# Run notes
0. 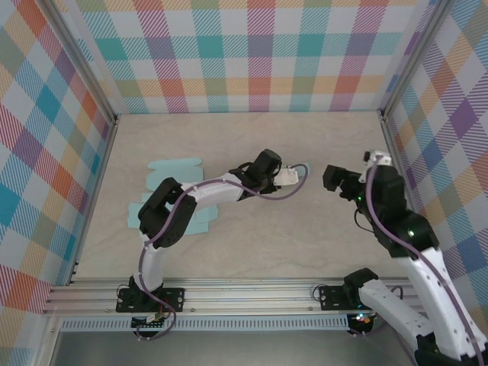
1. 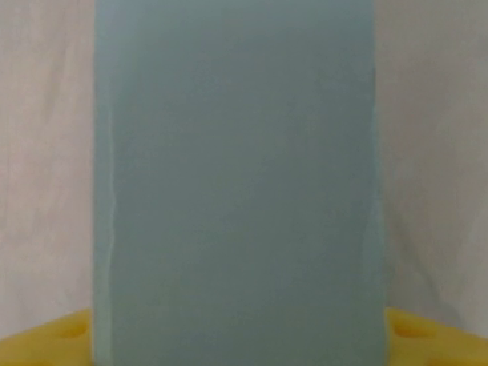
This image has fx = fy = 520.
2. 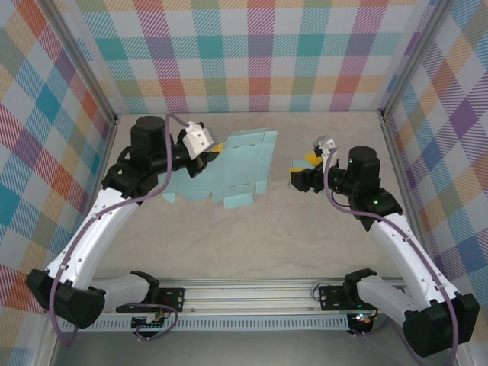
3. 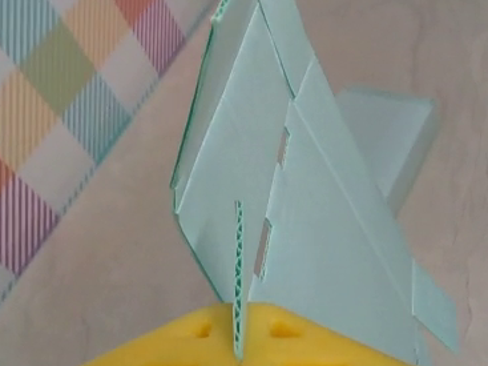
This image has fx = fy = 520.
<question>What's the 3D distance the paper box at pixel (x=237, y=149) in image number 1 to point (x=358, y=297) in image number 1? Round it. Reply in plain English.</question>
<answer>Just about 1 in.</answer>
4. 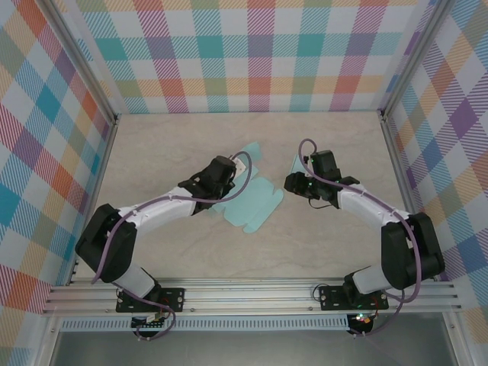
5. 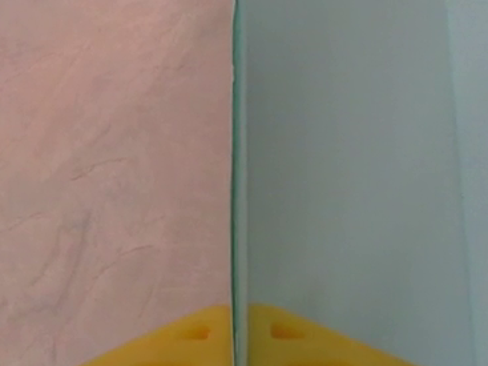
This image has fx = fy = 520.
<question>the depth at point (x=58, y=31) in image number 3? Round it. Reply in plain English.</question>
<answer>It's roughly 24 in from the lens.</answer>
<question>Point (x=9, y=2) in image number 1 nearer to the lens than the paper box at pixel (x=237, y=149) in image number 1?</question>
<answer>no</answer>
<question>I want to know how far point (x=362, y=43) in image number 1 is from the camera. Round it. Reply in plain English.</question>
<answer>Maybe 3 in.</answer>
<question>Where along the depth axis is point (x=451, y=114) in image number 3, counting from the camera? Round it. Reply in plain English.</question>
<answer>Maybe 22 in.</answer>
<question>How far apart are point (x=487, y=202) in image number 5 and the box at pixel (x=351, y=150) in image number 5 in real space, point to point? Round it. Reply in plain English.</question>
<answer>Somewhere around 2 in.</answer>
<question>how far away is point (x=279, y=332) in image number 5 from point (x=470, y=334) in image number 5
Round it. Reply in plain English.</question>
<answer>They're about 5 in apart.</answer>
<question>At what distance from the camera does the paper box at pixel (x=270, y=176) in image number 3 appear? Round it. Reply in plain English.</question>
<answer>Its depth is about 7 in.</answer>
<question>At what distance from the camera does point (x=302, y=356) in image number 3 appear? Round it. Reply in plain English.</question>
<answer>3 in.</answer>
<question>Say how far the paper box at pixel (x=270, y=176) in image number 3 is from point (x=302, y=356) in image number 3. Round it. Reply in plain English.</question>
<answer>Roughly 4 in in a straight line.</answer>
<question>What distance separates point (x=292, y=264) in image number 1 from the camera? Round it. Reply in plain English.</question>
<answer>3 in or so.</answer>
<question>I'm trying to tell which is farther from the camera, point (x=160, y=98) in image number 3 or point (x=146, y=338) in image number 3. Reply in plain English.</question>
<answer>point (x=160, y=98) in image number 3</answer>
